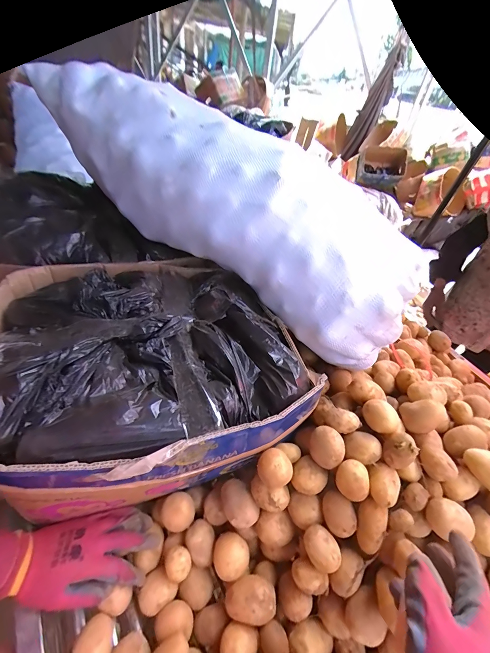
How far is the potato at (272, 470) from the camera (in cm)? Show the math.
Opposite edges: (274, 447), (274, 488)
True size ≈ 5.5 cm
Size in the image = 488 − 447 = 41 px
Focal length ≈ 290 px
Distance = focal length × true size ÷ size in the image = 290 × 5.5 ÷ 41 = 38.9 cm
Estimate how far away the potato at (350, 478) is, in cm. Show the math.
Opposite edges: (352, 459), (352, 501)
True size ≈ 5.5 cm
Size in the image = 501 − 459 = 42 px
Distance = focal length × true size ÷ size in the image = 290 × 5.5 ÷ 42 = 38.0 cm
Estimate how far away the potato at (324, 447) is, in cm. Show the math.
Opposite edges: (327, 425), (327, 470)
True size ≈ 6.1 cm
Size in the image = 470 − 425 = 45 px
Distance = focal length × true size ÷ size in the image = 290 × 6.1 ÷ 45 = 39.3 cm
